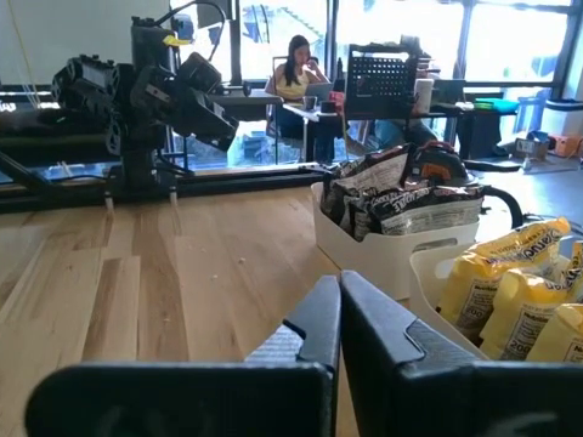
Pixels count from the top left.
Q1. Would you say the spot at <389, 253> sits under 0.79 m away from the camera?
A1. Yes

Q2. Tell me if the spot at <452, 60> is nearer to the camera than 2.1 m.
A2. No

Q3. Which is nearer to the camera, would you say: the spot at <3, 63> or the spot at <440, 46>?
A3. I'd say the spot at <3, 63>.

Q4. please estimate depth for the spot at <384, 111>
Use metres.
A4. I'd say 2.55 m.

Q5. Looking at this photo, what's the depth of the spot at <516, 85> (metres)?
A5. Close to 4.61 m.

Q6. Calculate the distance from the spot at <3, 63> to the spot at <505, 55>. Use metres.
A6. About 4.83 m, straight-line.

